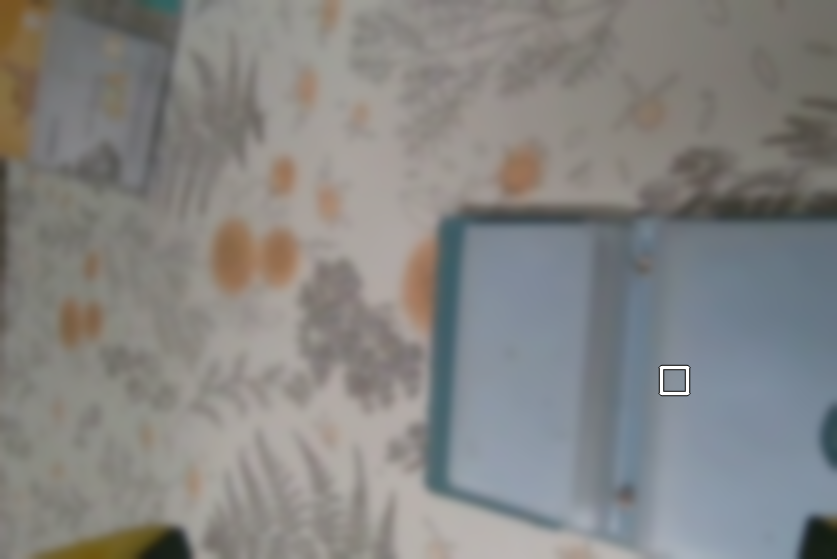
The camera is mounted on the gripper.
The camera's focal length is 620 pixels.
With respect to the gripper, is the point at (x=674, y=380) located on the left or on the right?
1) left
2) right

2) right

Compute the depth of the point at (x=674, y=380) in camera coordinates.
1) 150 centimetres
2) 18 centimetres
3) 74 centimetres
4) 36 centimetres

2) 18 centimetres

